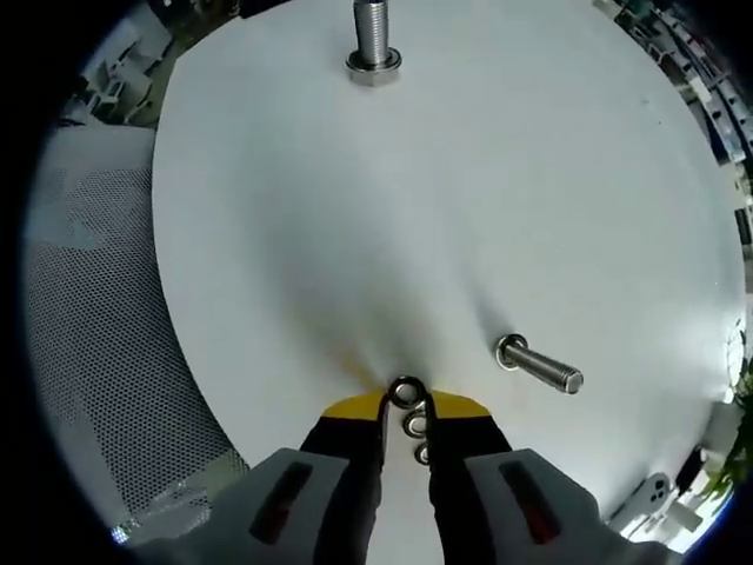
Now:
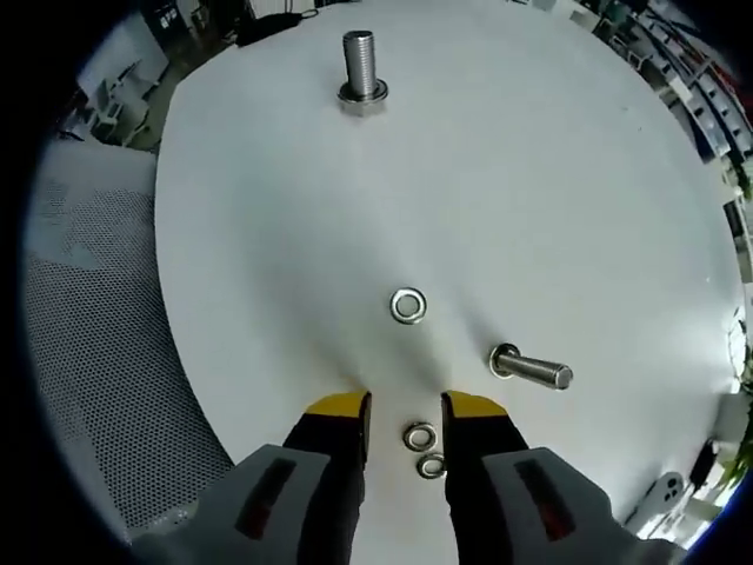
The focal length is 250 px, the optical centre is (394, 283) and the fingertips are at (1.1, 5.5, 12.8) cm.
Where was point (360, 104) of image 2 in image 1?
[371, 73]
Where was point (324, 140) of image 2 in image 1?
[330, 111]
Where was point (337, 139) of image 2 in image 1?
[344, 110]
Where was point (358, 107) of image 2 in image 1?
[368, 77]
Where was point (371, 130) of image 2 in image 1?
[381, 102]
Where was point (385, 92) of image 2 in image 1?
[398, 61]
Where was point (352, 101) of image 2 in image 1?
[362, 70]
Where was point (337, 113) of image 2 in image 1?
[345, 83]
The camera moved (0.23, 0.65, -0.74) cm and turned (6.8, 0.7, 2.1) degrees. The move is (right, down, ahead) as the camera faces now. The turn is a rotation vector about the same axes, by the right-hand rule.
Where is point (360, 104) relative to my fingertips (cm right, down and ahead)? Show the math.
In image 1: (371, 73)
Lens distortion: too large to triangulate
Depth by eye ≈ 13.6 cm
Right of the camera ≈ -2.3 cm
Down from the camera ≈ -12.2 cm
From the fingertips = (right, down, depth) - fingertips = (-2.3, -12.2, 13.6) - (1.1, 5.5, 12.8) = (-3.4, -17.7, 0.8) cm
Between the fingers? no
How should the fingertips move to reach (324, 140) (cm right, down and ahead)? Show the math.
In image 1: (330, 111)
Lens distortion: too large to triangulate
Depth by eye ≈ 14.7 cm
Right of the camera ≈ -4.9 cm
Down from the camera ≈ -9.9 cm
From the fingertips = (right, down, depth) - fingertips = (-4.9, -9.9, 14.7) - (1.1, 5.5, 12.8) = (-6.0, -15.4, 1.9) cm
Between the fingers? no
